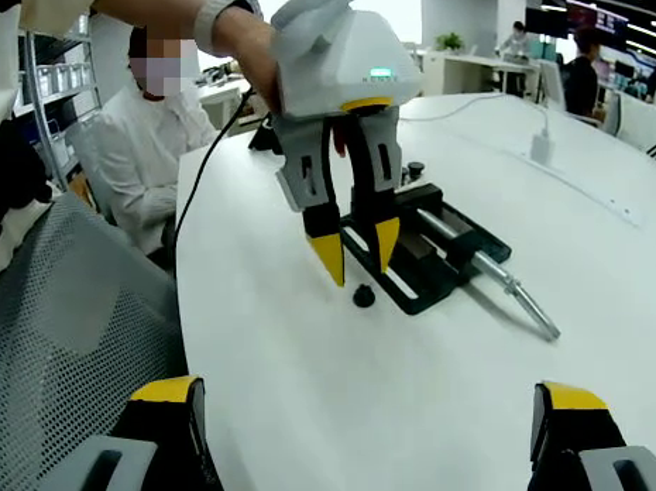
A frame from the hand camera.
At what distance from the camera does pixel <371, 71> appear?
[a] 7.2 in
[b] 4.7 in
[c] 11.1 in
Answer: [b]
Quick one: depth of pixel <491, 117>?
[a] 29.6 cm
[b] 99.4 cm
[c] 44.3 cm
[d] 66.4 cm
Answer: [d]
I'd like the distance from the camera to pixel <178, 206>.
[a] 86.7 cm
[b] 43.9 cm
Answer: [b]
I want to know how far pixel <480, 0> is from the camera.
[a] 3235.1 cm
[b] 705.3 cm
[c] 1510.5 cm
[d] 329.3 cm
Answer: [d]
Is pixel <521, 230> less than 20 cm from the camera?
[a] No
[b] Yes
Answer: [a]
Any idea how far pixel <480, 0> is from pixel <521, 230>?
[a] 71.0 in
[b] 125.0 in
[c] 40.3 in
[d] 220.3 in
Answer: [d]
